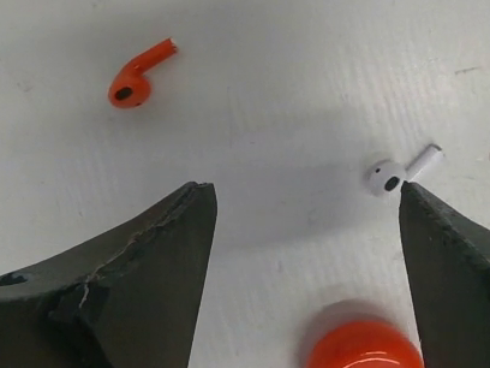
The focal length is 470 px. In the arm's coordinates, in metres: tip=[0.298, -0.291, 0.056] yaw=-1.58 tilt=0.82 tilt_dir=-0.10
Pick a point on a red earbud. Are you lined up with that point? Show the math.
Red earbud: pixel (131, 88)
Spot straight below the gripper: (296, 174)
Gap right in the picture ≈ -0.059 m
Gap up in the picture ≈ 0.033 m
Picture right, in the arm's axes = (cos(yaw), sin(yaw)) = (cos(-1.58), sin(-1.58)) = (-0.009, -1.000)
Picture up, in the arm's axes = (-sin(yaw), cos(yaw)) = (1.000, -0.009)
Move = gap right × picture right + gap up × picture up = -0.059 × (-0.009, -1.000) + 0.033 × (1.000, -0.009) = (0.034, 0.059) m
New position = tip + move = (0.298, -0.291) + (0.034, 0.059) = (0.332, -0.232) m
Distance to move = √(0.034² + 0.059²) = 0.068 m
Lined up (within 0.02 m)? 0.068 ≥ 0.02, so no
